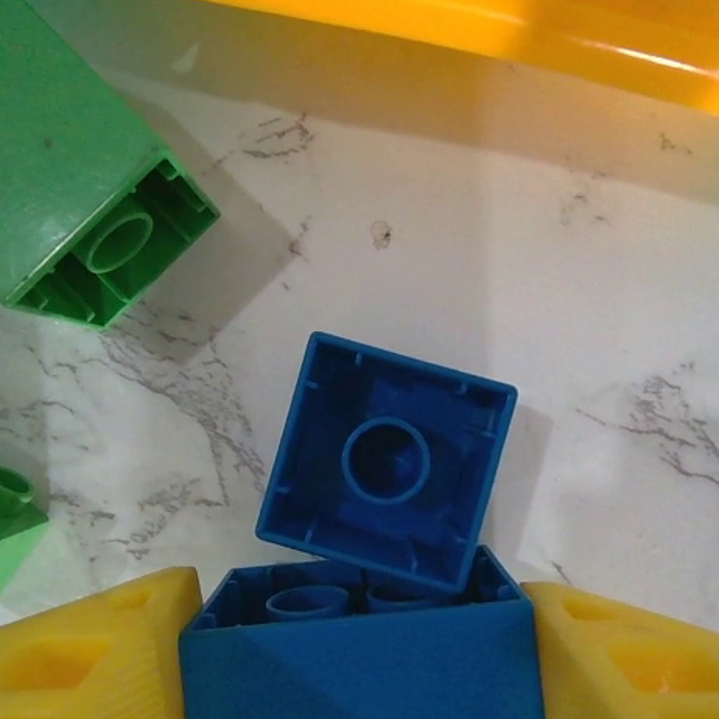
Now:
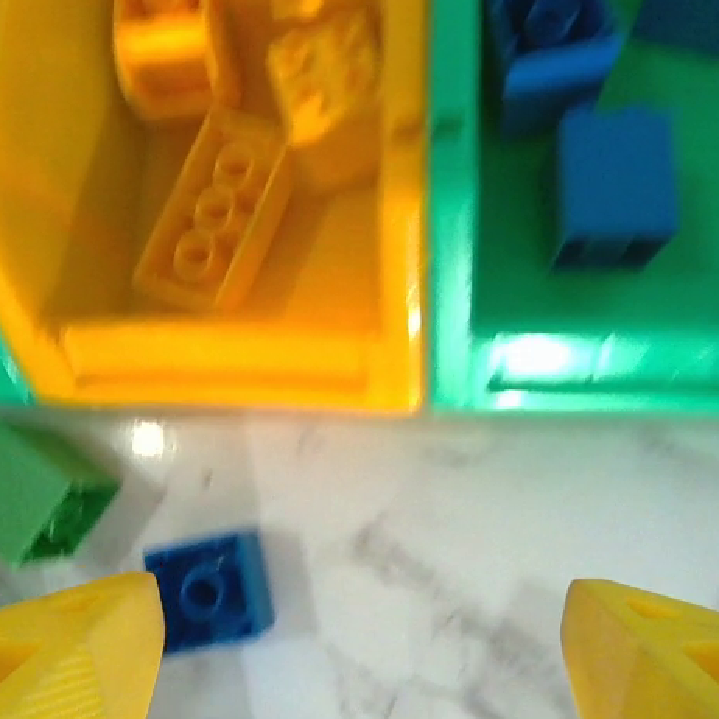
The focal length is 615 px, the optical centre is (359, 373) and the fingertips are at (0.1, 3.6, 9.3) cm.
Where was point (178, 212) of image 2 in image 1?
out of view
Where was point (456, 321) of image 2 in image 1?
out of view
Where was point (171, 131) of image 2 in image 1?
out of view
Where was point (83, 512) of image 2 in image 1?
[154, 233]
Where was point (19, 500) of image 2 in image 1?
[41, 151]
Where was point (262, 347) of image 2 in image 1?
out of view
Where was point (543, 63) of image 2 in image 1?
out of view
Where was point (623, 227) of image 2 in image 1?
out of view
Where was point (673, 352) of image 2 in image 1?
out of view
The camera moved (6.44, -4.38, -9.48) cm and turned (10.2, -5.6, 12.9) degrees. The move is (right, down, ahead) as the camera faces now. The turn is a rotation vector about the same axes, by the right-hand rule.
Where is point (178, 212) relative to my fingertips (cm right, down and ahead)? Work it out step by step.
In image 1: out of view, so can't triangulate
Depth: about 20.4 cm
Right of the camera = (x - centre x) * depth / focal length = (178 - 359) * 20.4 / 615 = -6.0 cm
Down from the camera = (y - centre y) * depth / focal length = (212 - 373) * 20.4 / 615 = -5.3 cm
Offset = (right, down, depth) - fingertips = (-6.0, -5.3, 20.4) - (0.1, 3.6, 9.3) = (-6.1, -8.9, 11.1) cm
If I closed now, would that point be between the fingertips? no
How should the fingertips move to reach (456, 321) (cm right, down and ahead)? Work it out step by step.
In image 1: out of view, so can't triangulate
Depth: about 15.2 cm
Right of the camera = (x - centre x) * depth / focal length = (456 - 359) * 15.2 / 615 = 2.4 cm
Down from the camera = (y - centre y) * depth / focal length = (321 - 373) * 15.2 / 615 = -1.3 cm
Offset = (right, down, depth) - fingertips = (2.4, -1.3, 15.2) - (0.1, 3.6, 9.3) = (2.3, -4.9, 5.9) cm
If I closed now, would that point be between the fingertips? no
